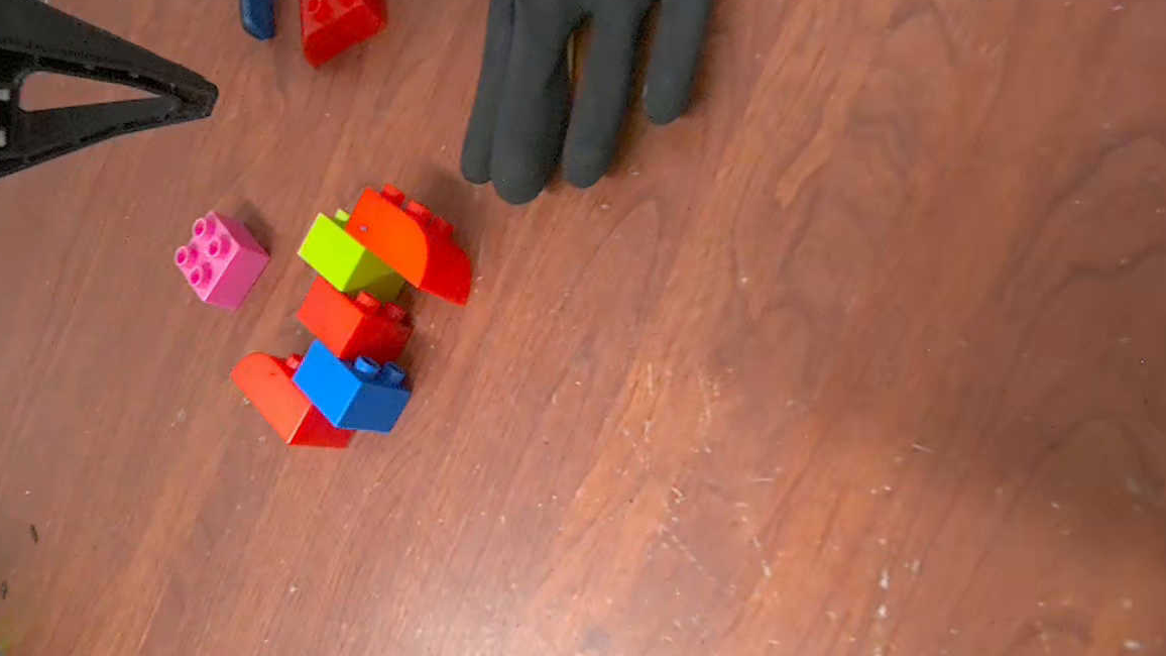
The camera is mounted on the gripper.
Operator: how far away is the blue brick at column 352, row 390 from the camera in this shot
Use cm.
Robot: Around 25.8 cm
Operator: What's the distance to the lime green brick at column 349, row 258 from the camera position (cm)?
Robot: Around 27.0 cm
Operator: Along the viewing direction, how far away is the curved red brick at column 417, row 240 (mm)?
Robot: Around 257 mm
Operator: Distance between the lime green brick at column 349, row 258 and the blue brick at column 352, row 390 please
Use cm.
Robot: Around 4.9 cm
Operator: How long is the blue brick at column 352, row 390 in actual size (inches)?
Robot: Around 1.7 in
